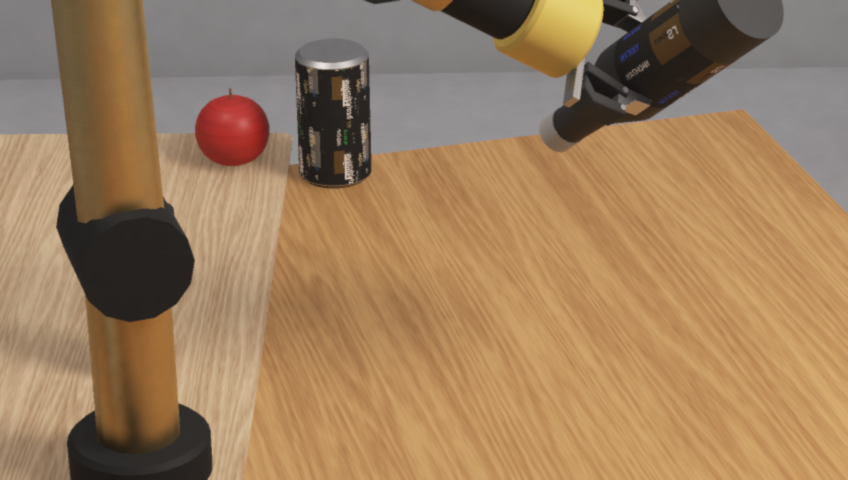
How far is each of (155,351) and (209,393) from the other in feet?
0.584

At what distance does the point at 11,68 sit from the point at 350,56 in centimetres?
254.4

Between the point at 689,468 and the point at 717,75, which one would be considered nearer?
the point at 689,468

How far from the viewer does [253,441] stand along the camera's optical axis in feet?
5.686

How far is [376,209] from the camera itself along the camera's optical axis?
6.828 feet

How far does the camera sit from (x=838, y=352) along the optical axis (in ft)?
6.046

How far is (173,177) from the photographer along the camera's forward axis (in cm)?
214.2

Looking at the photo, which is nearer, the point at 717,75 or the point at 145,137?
the point at 145,137

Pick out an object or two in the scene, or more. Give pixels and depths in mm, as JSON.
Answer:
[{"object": "can", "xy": [333, 113], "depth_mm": 2083}]

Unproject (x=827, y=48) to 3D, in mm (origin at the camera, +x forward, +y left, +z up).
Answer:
(4516, -775, 368)

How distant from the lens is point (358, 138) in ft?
6.902

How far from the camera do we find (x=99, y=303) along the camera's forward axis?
5.166 feet

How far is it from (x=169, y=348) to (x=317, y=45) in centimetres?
53.8

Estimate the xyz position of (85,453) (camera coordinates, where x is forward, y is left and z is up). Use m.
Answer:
(1.651, 0.238, -0.150)

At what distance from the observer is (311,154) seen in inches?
83.00

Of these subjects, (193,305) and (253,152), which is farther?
(253,152)

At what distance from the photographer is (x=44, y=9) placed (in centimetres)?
445.9

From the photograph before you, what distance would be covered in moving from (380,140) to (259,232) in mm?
2217
